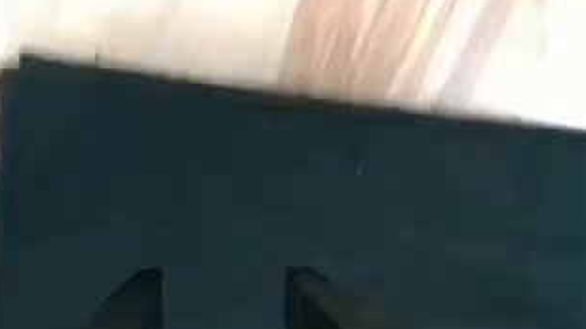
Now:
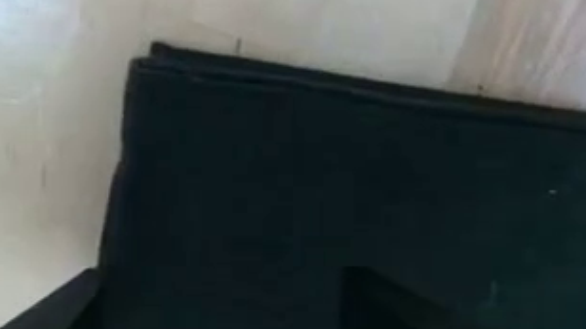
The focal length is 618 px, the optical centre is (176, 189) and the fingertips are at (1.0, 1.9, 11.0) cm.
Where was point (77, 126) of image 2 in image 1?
out of view
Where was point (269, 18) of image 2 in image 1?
[122, 29]
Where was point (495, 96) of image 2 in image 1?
[315, 96]
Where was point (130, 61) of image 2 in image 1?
out of view
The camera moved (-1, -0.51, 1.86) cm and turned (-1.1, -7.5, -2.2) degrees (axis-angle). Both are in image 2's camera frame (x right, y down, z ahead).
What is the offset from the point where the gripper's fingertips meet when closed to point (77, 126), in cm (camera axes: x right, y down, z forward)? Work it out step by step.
Match in image 1: out of view, so can't triangulate
Depth by eye ~ 11.5 cm
Right of the camera = (x - centre x) * depth / focal length = (77 - 176) * 11.5 / 618 = -1.8 cm
Down from the camera = (y - centre y) * depth / focal length = (126 - 189) * 11.5 / 618 = -1.2 cm
From the fingertips = (right, down, depth) - fingertips = (-1.8, -1.2, 11.5) - (1.0, 1.9, 11.0) = (-2.8, -3.1, 0.5) cm
Would the fingertips close on that exact spot? no
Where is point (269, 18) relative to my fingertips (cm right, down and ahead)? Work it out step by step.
Match in image 1: (122, 29)
Lens distortion: small
Corrected for the turn = (122, 29) rotated by (1.1, 7.5, 2.2) degrees = (209, 16)
Parallax in x = 209 - 269 = -60 px
Pixels from centre = 209 - 176 = 33 px
Depth = (focal length * move right - pixels from centre * move ahead) / parallax = (618 * (-1) - 33 * 1.86) / (-60) = (-618 - 61.38) / (-60) = -679.38 / (-60) = 11.3 cm
Right of the camera = (x - centre x) * depth / focal length = (269 - 176) * 11.3 / 618 = 1.7 cm
Down from the camera = (y - centre y) * depth / focal length = (18 - 189) * 11.3 / 618 = -3.1 cm
From the fingertips = (right, down, depth) - fingertips = (1.7, -3.1, 11.3) - (1.0, 1.9, 11.0) = (0.7, -5.0, 0.3) cm
Would the fingertips close on that exact spot? no
